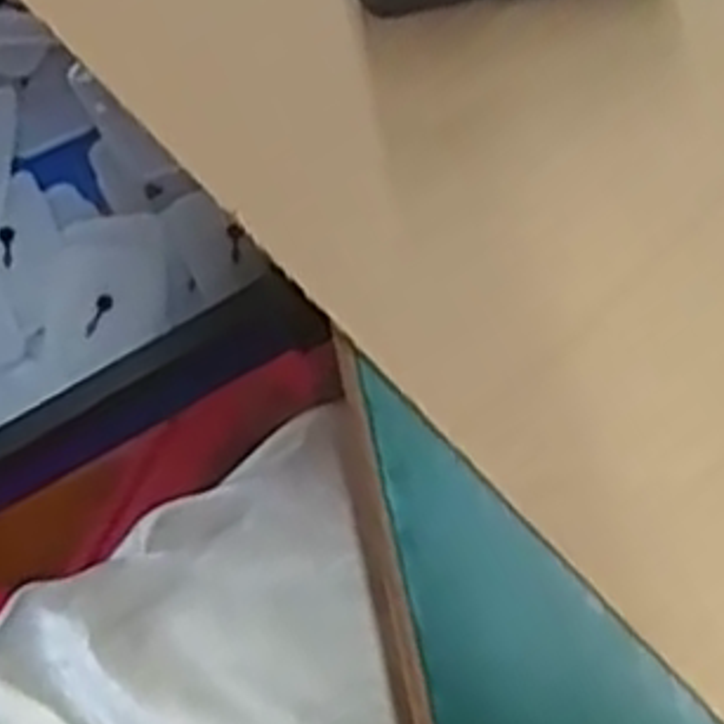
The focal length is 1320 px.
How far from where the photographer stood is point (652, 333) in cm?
26.5

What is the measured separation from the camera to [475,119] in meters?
0.283

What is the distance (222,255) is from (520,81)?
0.282 m

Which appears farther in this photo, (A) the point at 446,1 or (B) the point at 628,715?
(A) the point at 446,1

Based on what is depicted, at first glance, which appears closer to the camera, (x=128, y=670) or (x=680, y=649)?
(x=680, y=649)

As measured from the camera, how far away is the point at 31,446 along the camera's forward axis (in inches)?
18.61

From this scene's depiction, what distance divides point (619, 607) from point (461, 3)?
132 millimetres

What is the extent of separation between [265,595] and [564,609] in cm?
17.1

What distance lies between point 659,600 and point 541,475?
0.033 meters

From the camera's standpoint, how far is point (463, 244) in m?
0.277

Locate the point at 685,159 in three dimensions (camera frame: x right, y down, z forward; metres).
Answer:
(0.068, -0.042, 0.271)

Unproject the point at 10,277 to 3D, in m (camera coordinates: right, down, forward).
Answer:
(-0.147, -0.036, 0.569)

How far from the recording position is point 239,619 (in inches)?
16.12

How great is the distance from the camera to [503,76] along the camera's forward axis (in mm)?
284

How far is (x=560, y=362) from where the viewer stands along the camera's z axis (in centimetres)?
26.7

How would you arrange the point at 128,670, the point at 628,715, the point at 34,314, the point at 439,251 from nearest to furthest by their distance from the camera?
the point at 628,715 → the point at 439,251 → the point at 128,670 → the point at 34,314

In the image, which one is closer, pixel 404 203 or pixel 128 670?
pixel 404 203

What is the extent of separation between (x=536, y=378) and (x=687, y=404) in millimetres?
31

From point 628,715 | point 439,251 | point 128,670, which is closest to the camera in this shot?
point 628,715

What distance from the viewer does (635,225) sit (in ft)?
0.886

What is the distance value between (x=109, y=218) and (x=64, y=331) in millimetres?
53

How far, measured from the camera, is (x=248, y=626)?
1.341ft

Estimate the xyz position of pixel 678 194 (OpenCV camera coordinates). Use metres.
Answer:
(0.066, -0.035, 0.269)
